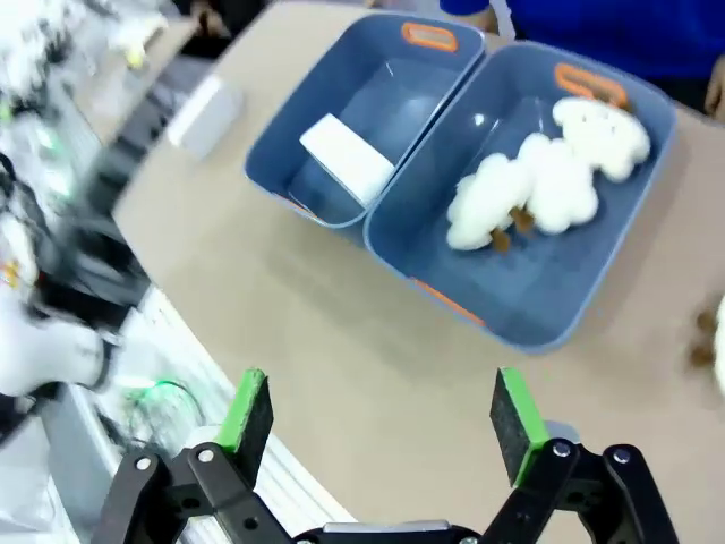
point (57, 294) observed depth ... 144.3 centimetres
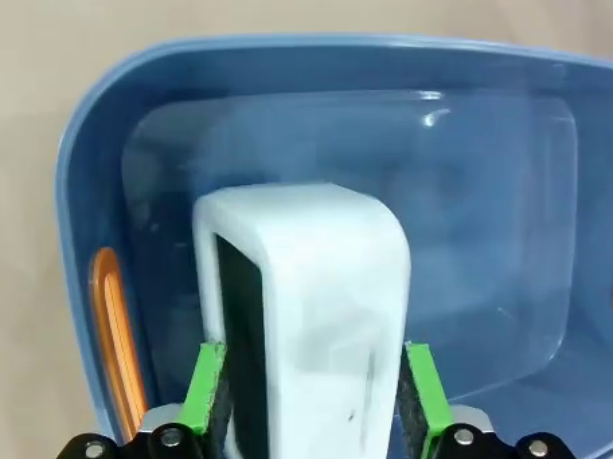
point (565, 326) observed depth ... 29.2 centimetres
